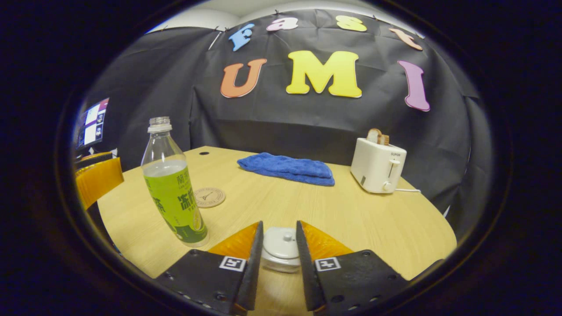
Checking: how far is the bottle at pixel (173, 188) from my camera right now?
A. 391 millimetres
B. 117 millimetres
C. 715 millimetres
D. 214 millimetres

B

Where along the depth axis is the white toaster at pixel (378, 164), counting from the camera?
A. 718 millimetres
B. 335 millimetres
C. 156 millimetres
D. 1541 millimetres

B

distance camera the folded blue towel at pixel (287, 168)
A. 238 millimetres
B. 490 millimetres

B

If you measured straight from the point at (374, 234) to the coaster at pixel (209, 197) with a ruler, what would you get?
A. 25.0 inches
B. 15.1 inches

B

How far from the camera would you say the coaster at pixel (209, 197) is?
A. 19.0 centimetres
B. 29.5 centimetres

B

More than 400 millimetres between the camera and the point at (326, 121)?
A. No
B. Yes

B

